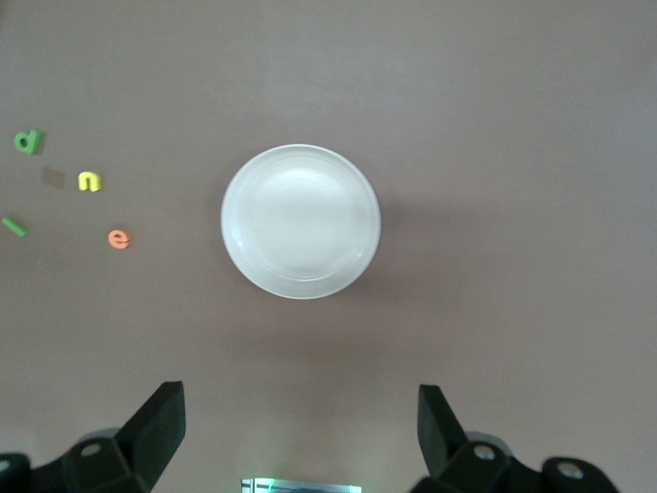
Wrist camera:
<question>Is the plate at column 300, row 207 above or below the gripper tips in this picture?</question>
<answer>above</answer>
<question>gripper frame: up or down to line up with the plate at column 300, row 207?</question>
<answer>up</answer>
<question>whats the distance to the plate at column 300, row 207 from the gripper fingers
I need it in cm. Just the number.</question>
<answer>36.6</answer>
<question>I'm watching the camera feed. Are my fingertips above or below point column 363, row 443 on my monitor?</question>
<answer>above</answer>
